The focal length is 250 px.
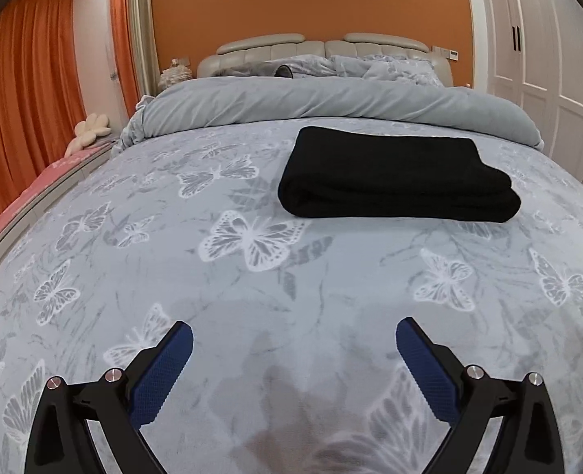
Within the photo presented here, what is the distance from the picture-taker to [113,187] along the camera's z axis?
1.504 feet

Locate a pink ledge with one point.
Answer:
[20, 201]

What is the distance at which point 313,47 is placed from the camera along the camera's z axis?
135.4 cm

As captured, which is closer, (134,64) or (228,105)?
(228,105)

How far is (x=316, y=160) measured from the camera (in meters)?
0.278

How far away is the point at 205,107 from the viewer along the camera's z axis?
0.815 metres

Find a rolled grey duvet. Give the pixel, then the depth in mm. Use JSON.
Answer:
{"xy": [335, 101], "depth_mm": 732}

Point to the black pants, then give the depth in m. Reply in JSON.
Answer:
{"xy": [396, 174], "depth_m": 0.250}

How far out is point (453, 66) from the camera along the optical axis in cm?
138.8

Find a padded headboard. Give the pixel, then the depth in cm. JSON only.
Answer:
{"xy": [323, 48], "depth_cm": 135.4}

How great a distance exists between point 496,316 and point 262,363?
0.611 ft

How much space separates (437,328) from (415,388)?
0.051m

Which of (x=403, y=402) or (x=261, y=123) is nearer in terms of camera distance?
(x=403, y=402)

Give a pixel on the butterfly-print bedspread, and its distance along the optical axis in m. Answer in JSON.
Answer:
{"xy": [254, 276], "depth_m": 0.212}

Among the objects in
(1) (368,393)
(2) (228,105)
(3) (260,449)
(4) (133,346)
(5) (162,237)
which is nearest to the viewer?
(3) (260,449)

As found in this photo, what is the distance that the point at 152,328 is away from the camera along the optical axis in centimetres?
17.2

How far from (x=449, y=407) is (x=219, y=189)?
371mm

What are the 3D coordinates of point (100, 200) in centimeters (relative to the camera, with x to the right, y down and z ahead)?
(-40.3, -8.1, 41.4)

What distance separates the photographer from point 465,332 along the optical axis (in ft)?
0.466

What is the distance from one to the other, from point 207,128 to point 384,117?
2.032 feet

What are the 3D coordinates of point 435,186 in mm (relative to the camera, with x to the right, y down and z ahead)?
(154, -55, 234)

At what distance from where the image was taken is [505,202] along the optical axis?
224 mm
